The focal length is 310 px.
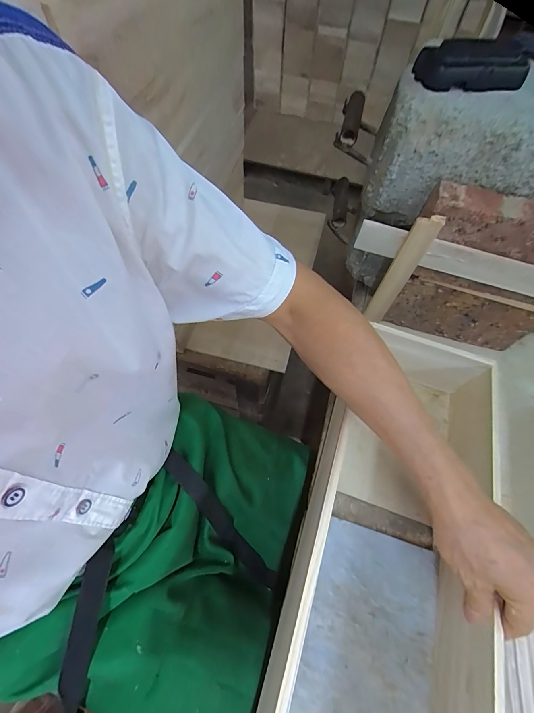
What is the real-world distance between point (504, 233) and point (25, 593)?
1.721 ft

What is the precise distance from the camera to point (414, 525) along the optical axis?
36.6 centimetres

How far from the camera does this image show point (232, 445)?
1.556ft

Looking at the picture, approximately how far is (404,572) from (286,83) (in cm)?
262.2

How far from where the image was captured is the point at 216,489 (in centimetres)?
41.0

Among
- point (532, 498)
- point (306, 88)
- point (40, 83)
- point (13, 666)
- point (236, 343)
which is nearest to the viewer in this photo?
point (40, 83)

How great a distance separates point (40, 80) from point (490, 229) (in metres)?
0.386

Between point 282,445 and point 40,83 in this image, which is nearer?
point 40,83

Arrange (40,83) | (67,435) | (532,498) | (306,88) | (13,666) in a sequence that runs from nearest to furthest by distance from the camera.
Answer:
(40,83)
(67,435)
(13,666)
(532,498)
(306,88)

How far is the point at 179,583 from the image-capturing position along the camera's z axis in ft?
1.149

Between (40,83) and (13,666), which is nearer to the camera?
(40,83)

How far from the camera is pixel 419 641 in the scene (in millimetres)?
304

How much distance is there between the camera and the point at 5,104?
0.478ft

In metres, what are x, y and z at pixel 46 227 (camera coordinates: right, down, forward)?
(-0.115, -0.066, 0.167)

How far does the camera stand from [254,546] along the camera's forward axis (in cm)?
45.0

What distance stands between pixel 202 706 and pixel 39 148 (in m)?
0.480

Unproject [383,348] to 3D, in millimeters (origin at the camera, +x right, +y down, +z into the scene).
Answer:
(103, -5, 274)

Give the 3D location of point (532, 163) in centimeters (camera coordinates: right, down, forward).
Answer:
(26.3, -18.8, 31.6)

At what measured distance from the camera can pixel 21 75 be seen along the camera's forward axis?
148 millimetres

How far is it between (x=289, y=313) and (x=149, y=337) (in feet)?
0.403

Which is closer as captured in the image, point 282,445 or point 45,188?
point 45,188

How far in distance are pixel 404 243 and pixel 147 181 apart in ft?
0.939

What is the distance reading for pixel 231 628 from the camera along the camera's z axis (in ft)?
1.112
